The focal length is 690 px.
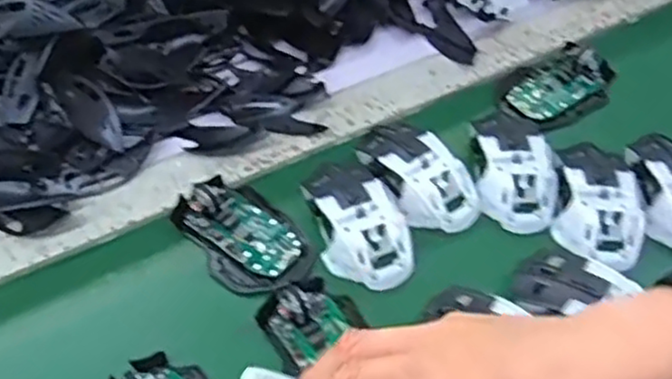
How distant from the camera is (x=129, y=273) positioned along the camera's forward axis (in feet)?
1.718

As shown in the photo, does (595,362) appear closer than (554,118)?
Yes

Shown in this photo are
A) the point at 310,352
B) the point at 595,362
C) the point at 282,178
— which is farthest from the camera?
the point at 282,178

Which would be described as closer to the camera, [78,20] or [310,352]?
[310,352]

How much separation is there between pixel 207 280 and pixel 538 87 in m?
0.340

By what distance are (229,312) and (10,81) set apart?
29.5 cm

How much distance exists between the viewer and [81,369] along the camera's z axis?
479 millimetres

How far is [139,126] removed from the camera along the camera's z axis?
1.973 ft

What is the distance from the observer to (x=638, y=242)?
0.519m

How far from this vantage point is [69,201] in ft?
1.829

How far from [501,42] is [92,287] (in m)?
0.436

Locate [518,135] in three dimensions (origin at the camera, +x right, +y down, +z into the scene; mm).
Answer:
(148, -44, 562)

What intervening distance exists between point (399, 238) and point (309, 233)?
0.239 ft

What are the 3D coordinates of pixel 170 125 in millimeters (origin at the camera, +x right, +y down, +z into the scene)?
(-145, -56, 607)

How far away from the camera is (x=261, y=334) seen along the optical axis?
484 millimetres

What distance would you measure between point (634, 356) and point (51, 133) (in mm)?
491

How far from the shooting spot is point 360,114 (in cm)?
62.2

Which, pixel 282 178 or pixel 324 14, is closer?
pixel 282 178

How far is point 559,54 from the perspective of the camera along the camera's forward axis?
2.122 feet

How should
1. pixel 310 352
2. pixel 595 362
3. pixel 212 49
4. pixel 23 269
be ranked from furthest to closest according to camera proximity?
1. pixel 212 49
2. pixel 23 269
3. pixel 310 352
4. pixel 595 362

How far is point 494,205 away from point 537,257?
5.3cm

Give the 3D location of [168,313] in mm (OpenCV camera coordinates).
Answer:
(-121, 90, 501)

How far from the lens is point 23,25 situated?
60.3cm
